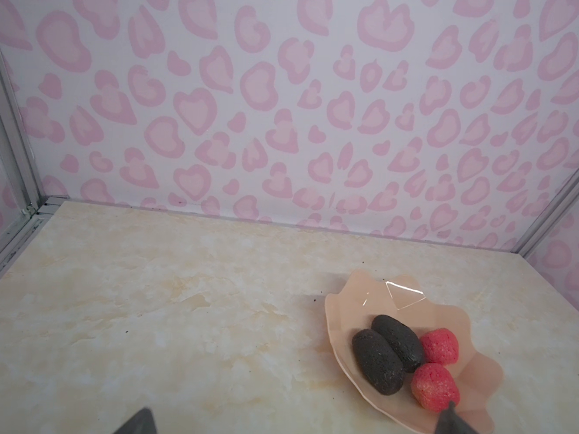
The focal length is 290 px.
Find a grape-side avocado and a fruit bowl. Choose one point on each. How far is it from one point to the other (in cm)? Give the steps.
Grape-side avocado: at (380, 363), depth ≈ 38.2 cm
Fruit bowl: at (368, 296), depth ≈ 49.3 cm
Difference in the image plane ≈ 7.0 cm
Depth difference = 49.3 − 38.2 = 11.1 cm
Straight-line distance = √(difference in the image plane² + depth difference²) = √(7.0² + 11.1²) = 13.1 cm
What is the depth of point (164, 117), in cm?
52.6
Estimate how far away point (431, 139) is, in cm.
62.0
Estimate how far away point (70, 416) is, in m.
0.307
